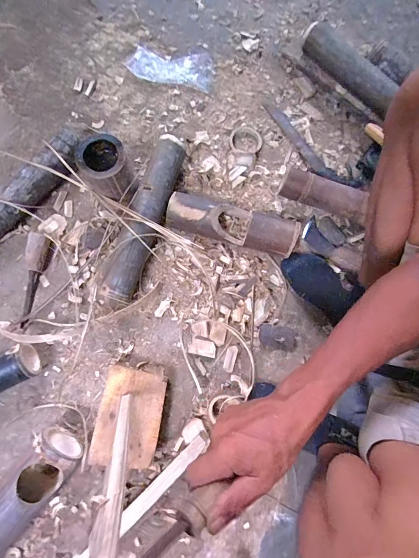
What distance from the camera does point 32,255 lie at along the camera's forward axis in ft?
2.084

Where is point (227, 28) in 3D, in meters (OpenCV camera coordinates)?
(0.047, -0.655, 0.797)

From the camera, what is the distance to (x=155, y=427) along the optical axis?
56.7 cm

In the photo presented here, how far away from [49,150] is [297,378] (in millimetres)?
651

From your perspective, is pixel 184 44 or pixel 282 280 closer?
pixel 282 280

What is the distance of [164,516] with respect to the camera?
1.889 ft

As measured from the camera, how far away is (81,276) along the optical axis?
0.655m

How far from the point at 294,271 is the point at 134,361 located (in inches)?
15.34

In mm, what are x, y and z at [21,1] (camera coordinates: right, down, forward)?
(-485, -716, 788)

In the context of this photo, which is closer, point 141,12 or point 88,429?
point 88,429

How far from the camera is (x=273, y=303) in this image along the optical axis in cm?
65.6

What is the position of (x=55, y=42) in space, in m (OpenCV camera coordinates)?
(-0.389, -0.597, 0.772)

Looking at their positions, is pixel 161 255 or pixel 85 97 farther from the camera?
pixel 85 97

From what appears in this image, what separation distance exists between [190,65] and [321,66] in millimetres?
323

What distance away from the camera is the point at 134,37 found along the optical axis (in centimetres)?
78.4

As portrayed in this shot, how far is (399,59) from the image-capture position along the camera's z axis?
2.468ft

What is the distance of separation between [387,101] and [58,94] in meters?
0.806

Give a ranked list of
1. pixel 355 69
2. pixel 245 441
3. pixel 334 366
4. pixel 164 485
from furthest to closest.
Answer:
pixel 355 69 > pixel 164 485 > pixel 334 366 > pixel 245 441

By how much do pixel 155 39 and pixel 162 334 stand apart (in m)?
0.746

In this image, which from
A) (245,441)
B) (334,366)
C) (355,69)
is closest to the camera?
(245,441)

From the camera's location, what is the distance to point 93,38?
2.532ft

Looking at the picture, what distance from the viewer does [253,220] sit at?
2.082ft

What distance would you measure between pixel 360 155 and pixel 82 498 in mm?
940
